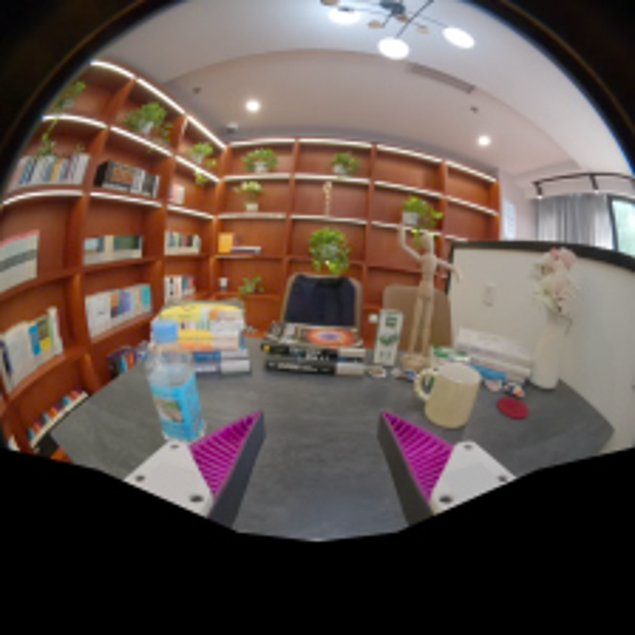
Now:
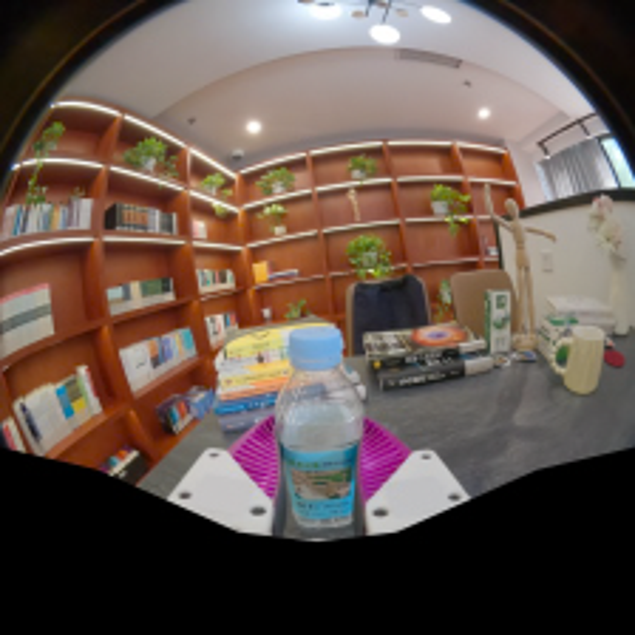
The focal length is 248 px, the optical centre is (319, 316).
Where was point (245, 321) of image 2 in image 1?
[201, 286]
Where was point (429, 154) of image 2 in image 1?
[415, 166]
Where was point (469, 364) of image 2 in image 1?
[340, 366]
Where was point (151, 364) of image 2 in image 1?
[110, 314]
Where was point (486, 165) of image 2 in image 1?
[470, 189]
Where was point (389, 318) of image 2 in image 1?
[319, 312]
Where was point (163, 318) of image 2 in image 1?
[128, 273]
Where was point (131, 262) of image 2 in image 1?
[110, 216]
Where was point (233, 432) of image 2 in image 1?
hidden
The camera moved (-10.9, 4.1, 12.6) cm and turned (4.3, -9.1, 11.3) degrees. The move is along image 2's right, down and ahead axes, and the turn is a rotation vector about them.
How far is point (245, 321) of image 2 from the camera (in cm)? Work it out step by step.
Match in image 1: (201, 286)
Lens distortion: too large to triangulate
Depth by eye ≈ 267.8 cm
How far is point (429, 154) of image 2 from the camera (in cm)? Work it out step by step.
Match in image 1: (415, 166)
Lens distortion: too large to triangulate
Depth by eye ≈ 205.7 cm
